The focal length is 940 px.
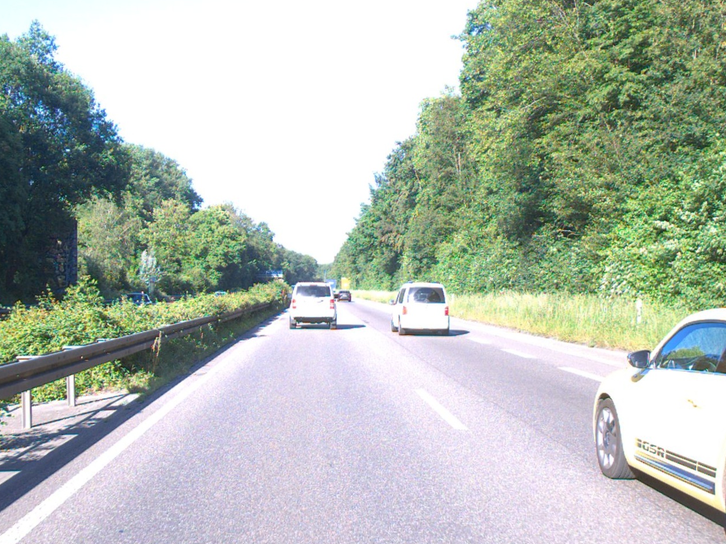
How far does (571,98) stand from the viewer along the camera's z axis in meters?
42.5

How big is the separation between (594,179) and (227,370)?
73.1 feet

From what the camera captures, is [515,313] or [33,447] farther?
[515,313]

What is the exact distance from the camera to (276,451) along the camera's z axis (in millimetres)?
8786

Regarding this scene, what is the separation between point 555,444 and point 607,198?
2704 cm

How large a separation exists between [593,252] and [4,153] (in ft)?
96.4

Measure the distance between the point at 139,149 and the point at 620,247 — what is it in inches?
1520

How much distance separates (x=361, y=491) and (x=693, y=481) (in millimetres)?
2399

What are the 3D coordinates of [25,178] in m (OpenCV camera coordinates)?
(-18.34, -4.84, 50.32)

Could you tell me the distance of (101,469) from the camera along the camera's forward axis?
7831 millimetres

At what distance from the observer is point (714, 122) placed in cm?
3567

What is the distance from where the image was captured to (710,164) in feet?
82.2

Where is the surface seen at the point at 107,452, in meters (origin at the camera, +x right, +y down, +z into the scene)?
(-2.36, 1.59, 8.53)

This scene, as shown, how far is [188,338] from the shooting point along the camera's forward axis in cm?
2169

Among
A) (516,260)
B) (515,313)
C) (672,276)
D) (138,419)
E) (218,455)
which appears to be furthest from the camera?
(516,260)

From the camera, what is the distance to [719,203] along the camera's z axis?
26.5 m

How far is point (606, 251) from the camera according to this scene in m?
35.4

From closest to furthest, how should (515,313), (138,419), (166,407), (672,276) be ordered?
(138,419) < (166,407) < (672,276) < (515,313)

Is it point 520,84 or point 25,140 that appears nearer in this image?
point 520,84

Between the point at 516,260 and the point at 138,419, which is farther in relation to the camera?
the point at 516,260

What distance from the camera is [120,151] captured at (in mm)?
64110

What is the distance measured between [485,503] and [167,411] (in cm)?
580

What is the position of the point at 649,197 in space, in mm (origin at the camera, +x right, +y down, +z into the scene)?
(9820, -2453, 32446)
